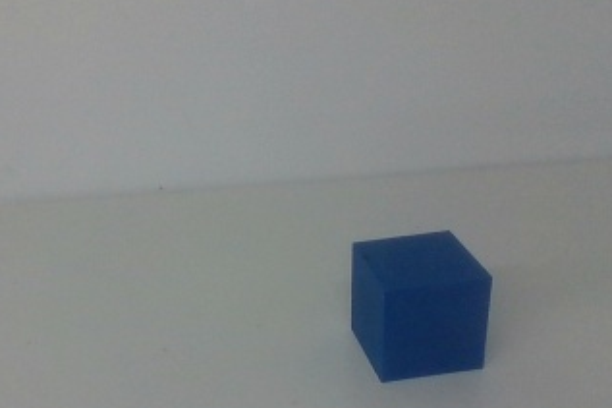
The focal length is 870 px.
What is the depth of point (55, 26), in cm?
58.0
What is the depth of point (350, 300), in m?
0.448
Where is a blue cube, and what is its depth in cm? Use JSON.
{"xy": [419, 289], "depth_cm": 39.0}
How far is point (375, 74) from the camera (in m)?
0.601
